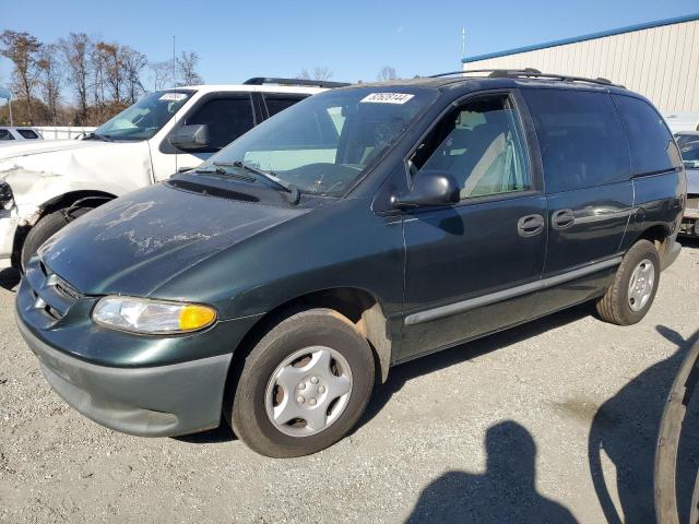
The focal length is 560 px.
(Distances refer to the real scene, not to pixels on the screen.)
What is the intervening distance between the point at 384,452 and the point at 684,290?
4.42 meters

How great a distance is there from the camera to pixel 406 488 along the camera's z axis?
8.41 feet

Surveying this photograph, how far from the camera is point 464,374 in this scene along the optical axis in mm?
3662

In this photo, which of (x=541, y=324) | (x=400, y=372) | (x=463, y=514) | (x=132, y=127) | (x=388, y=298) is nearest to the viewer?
(x=463, y=514)

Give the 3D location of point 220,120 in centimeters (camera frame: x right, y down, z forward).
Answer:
(-130, -142, 566)

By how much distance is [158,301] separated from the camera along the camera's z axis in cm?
228

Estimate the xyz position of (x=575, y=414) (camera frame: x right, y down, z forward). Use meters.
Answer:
(1.29, 0.87, 3.23)

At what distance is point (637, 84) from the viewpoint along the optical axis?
21.9m

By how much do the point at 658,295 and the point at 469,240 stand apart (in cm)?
350

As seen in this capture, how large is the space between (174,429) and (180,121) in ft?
12.3

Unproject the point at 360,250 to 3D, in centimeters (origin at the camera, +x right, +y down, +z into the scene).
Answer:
(5, -5, 267)

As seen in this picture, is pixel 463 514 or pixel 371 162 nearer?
pixel 463 514

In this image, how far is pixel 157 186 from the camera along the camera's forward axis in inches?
140

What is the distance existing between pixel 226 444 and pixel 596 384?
7.65 feet

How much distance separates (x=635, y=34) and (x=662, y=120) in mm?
20227

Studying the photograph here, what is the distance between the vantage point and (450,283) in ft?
9.99

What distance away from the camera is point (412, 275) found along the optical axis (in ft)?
9.39

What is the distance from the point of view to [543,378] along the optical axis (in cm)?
367

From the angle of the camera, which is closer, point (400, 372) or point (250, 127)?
point (400, 372)

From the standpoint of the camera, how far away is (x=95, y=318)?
7.70 feet

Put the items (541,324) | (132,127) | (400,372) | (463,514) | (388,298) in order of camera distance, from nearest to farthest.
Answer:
(463,514)
(388,298)
(400,372)
(541,324)
(132,127)

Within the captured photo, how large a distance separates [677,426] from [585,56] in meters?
24.8
